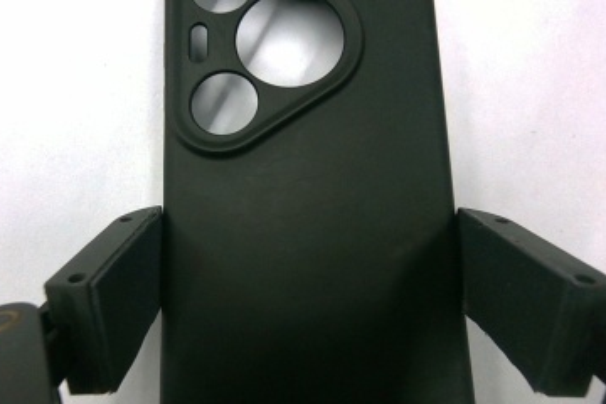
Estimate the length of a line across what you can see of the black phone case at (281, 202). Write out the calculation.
True span ~ 6.8 cm
Edge pixels: (165, 202), (451, 202)
Span in pixels = 451 - 165 = 286 px
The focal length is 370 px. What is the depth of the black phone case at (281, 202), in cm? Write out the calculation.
Depth = focal length * true span / span in pixels = 370 * 6.8 / 286 = 8.8 cm
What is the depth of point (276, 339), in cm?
8.3
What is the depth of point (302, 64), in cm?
10.0
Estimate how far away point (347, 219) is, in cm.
8.6
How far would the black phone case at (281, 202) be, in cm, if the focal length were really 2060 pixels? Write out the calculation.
Depth = focal length * true span / span in pixels = 2060 * 6.8 / 286 = 49.0 cm
